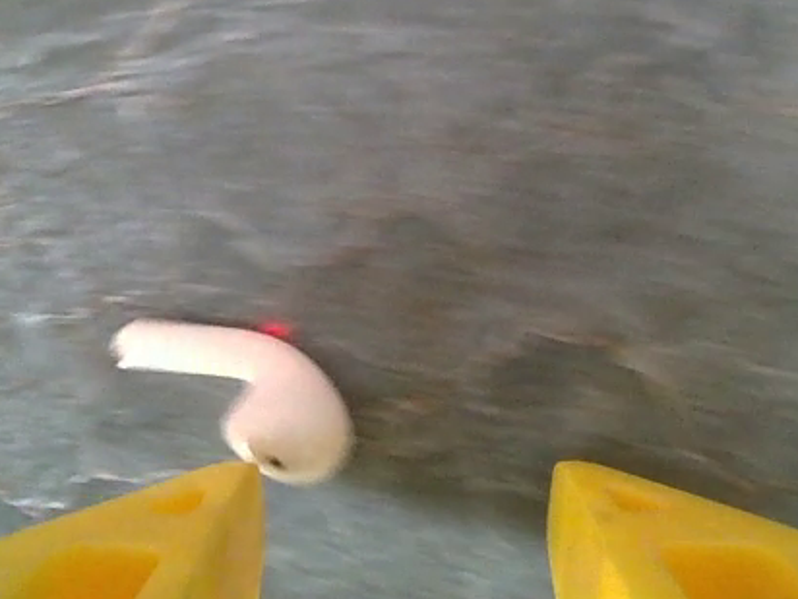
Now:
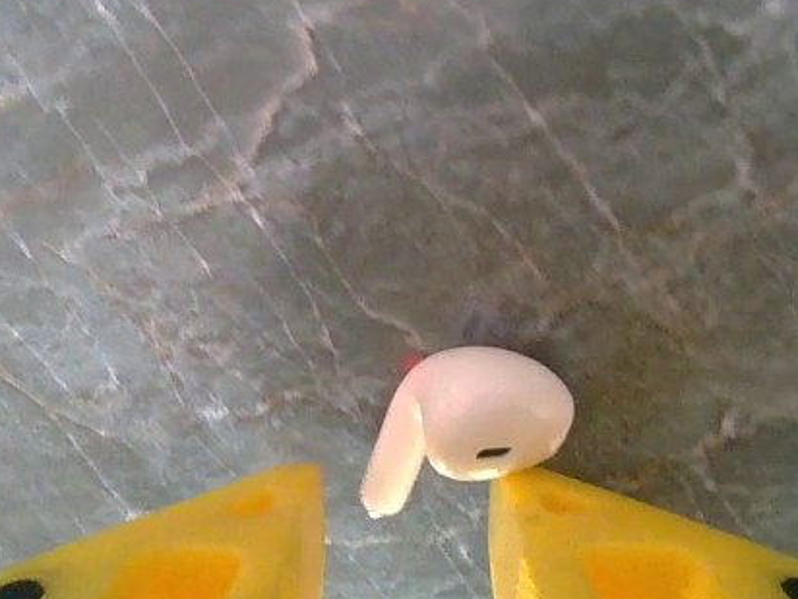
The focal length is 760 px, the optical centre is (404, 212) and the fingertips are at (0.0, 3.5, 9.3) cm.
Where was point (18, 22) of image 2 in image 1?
out of view
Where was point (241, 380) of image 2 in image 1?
[67, 281]
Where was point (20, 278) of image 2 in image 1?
out of view
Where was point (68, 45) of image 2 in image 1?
out of view
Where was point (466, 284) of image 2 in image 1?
[303, 189]
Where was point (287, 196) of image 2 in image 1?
[160, 91]
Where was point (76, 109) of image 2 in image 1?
out of view
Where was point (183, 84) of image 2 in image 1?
out of view
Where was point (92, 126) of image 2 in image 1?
out of view
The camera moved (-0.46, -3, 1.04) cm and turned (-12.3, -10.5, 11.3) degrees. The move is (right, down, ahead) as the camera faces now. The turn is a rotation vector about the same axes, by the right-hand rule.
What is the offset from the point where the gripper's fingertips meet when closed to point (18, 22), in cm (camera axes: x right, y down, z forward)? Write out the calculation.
In image 1: out of view, so can't triangulate
Depth by eye: about 8.9 cm
Right of the camera = (x - centre x) * depth / focal length = (18 - 404) * 8.9 / 760 = -4.5 cm
Down from the camera = (y - centre y) * depth / focal length = (22 - 212) * 8.9 / 760 = -2.2 cm
Offset = (right, down, depth) - fingertips = (-4.5, -2.2, 8.9) - (0.0, 3.5, 9.3) = (-4.5, -5.7, -0.4) cm
Would closing now pinch that exact spot? no
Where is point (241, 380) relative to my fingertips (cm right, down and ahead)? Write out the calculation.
In image 1: (67, 281)
Lens distortion: small
Without the rotation = (67, 281) rotated by (12.3, 10.5, -11.3) degrees = (226, 166)
Parallax in y = 166 - 380 = -214 px
Pixels from centre = 166 - 212 = -46 px
Depth = (focal length * move down - pixels from centre * move ahead) / parallax = (760 * (-3) - (-46) * 1.04) / (-214) = (-2280 - (-47.84)) / (-214) = -2232.16 / (-214) = 10.4 cm
Right of the camera = (x - centre x) * depth / focal length = (241 - 404) * 10.4 / 760 = -2.2 cm
Down from the camera = (y - centre y) * depth / focal length = (380 - 212) * 10.4 / 760 = 2.3 cm
Offset = (right, down, depth) - fingertips = (-2.2, 2.3, 10.4) - (0.0, 3.5, 9.3) = (-2.2, -1.2, 1.1) cm
Would closing now pinch that exact spot? maybe
